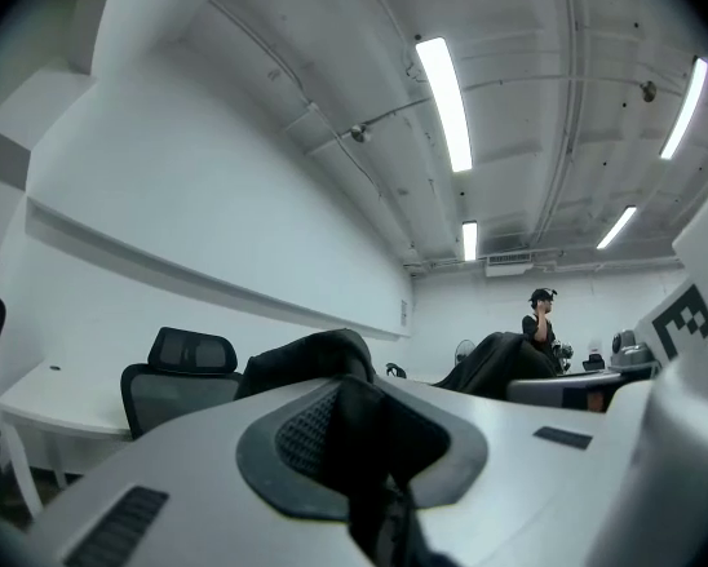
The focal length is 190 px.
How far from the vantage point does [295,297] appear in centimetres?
154.2

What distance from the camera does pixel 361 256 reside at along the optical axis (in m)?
2.532

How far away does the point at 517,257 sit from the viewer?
306.1cm

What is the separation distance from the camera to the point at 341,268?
214.7 centimetres

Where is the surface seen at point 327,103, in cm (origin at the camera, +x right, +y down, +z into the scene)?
(-23.4, -163.4, 138.7)

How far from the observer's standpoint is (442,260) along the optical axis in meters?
3.835

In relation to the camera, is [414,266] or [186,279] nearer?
[186,279]

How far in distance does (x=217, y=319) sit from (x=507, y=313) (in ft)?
14.957

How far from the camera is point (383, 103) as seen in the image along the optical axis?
139.0cm

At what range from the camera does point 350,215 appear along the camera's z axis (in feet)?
7.892

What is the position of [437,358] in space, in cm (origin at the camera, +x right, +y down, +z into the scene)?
(174.4, 156.8, 375.6)

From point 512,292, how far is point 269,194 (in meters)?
4.467

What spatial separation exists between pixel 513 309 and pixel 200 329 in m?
4.747

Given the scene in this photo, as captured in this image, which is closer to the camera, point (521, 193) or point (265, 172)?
point (265, 172)

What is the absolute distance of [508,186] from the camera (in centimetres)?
211.2

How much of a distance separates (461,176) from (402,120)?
110.0cm

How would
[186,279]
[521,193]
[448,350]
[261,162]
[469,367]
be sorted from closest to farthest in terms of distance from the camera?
[469,367] → [186,279] → [261,162] → [521,193] → [448,350]

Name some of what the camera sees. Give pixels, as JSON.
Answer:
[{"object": "cloth", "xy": [371, 451]}]
